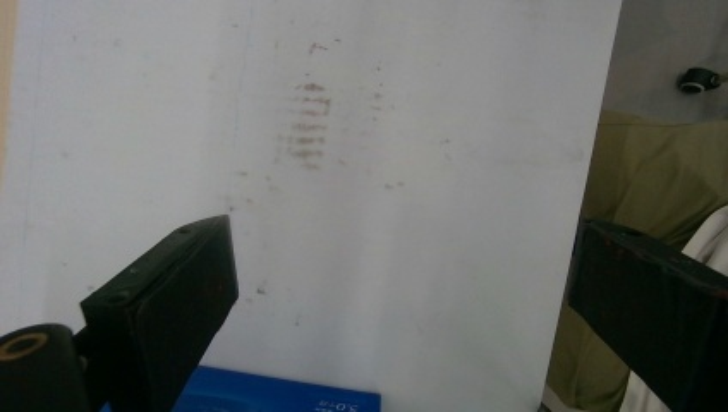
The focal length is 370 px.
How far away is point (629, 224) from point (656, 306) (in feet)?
1.464

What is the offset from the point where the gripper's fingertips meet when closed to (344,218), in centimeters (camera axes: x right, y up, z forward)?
(-2.7, -0.4, 21.4)

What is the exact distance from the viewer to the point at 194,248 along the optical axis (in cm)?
7.9

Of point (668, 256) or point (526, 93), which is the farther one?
point (526, 93)

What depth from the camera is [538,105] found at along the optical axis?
319mm

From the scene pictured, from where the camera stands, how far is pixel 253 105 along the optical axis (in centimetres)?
32.4

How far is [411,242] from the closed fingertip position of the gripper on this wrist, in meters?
0.217

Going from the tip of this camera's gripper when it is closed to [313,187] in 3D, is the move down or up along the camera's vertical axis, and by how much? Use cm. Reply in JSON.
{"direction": "up", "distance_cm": 2.3}

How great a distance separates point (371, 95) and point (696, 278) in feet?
0.932

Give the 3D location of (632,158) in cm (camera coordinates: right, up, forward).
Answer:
(30.5, 5.4, 41.5)

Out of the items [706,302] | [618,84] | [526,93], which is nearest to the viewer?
[706,302]

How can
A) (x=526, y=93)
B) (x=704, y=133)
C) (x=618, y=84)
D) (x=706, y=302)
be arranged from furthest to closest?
(x=618, y=84), (x=704, y=133), (x=526, y=93), (x=706, y=302)

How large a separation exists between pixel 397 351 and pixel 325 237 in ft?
0.393

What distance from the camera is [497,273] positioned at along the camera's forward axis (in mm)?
326

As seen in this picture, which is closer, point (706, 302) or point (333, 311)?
point (706, 302)

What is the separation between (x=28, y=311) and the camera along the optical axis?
0.340m

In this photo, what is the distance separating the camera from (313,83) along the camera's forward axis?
1.057 ft

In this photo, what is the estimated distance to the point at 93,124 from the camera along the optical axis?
0.330m

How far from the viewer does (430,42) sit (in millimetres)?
318

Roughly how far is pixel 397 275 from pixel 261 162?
0.509ft

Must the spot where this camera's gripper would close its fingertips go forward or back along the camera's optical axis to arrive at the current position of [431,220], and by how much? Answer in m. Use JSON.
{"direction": "forward", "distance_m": 0.212}

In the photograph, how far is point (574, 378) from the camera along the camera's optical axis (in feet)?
1.433

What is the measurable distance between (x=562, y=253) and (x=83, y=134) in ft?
1.438

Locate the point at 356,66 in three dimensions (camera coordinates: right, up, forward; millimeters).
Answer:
(-5, 121, 321)

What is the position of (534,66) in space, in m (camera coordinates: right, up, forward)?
(0.148, 0.120, 0.317)

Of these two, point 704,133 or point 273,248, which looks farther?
point 704,133

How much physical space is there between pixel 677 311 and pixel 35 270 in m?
0.450
